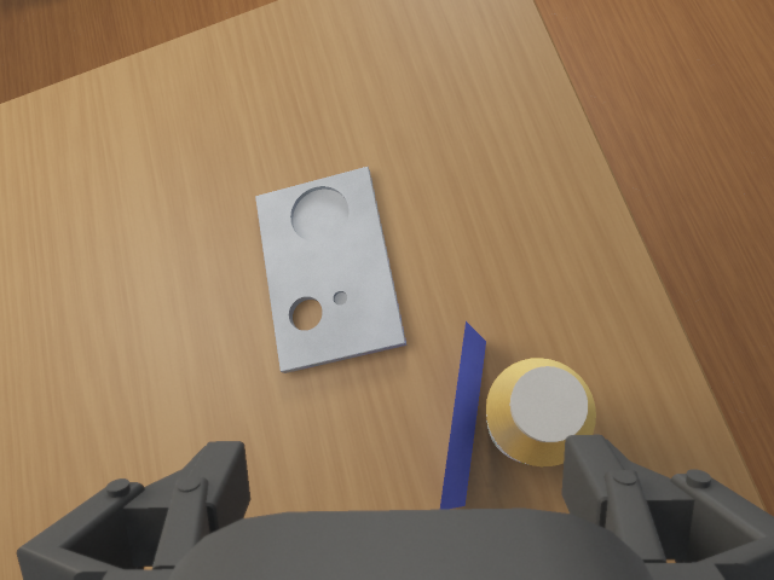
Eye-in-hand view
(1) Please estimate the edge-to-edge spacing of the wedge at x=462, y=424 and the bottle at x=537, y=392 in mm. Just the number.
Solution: 7
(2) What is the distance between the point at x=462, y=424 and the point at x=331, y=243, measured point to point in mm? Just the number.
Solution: 159
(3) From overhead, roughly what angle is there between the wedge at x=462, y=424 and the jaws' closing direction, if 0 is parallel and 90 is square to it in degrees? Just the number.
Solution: 79
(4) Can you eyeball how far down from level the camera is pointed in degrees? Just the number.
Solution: 72
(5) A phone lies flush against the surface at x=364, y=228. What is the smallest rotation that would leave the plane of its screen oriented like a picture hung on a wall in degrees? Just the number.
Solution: 90
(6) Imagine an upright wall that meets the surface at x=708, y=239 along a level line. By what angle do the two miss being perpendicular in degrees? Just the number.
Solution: 0
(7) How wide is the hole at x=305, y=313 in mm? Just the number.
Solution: 25
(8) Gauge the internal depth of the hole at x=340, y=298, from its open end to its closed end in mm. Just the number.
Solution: 4
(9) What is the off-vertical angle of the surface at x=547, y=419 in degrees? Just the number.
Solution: 90
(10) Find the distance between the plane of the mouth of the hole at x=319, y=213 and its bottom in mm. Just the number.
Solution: 5
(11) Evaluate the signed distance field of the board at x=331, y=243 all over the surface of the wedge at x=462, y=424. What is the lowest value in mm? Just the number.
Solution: 41
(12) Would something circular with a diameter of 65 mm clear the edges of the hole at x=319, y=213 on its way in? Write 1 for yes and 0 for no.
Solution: 0
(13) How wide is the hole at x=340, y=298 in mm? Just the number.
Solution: 10
